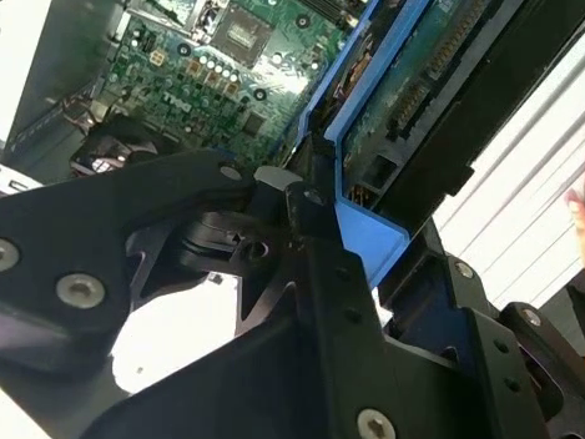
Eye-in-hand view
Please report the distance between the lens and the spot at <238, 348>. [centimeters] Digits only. 7.9
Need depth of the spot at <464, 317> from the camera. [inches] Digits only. 4.1
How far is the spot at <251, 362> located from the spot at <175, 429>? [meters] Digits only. 0.016
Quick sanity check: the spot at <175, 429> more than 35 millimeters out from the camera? Yes.
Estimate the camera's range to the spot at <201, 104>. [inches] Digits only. 17.9
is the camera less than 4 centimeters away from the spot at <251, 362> No.
